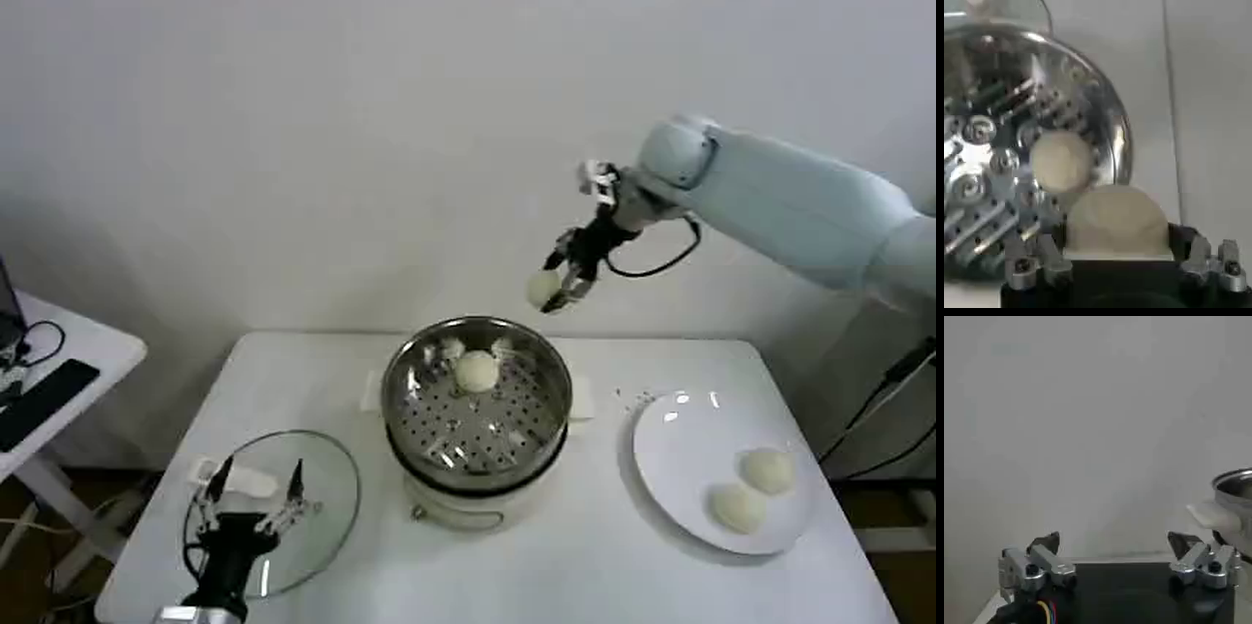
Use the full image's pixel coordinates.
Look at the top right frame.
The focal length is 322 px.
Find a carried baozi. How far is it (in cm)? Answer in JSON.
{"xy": [1115, 220], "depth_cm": 19.5}
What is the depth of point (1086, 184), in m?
0.396
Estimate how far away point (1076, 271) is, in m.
0.140
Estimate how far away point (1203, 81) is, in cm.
70.5
